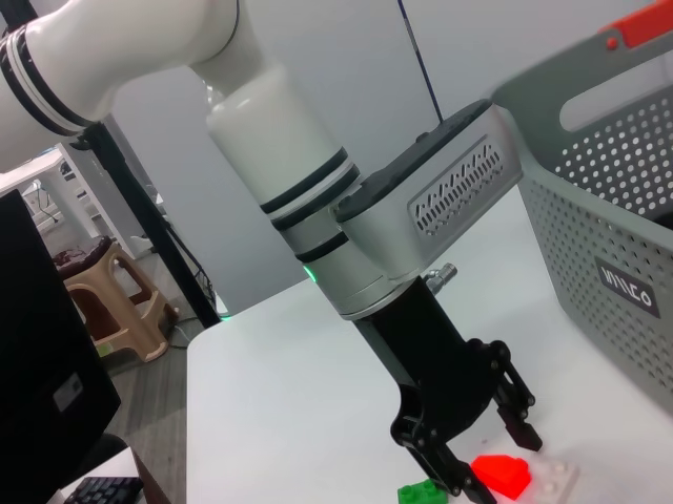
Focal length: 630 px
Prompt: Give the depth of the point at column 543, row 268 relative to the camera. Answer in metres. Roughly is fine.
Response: 0.60 metres

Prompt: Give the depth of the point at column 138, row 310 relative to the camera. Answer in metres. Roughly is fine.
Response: 2.69 metres

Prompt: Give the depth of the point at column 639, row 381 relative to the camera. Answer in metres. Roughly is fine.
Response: 0.43 metres

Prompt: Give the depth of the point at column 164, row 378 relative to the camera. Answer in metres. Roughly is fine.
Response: 2.34 metres

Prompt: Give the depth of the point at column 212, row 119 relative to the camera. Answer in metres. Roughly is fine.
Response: 0.33 metres

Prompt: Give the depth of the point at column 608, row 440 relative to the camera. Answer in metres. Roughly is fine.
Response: 0.41 metres

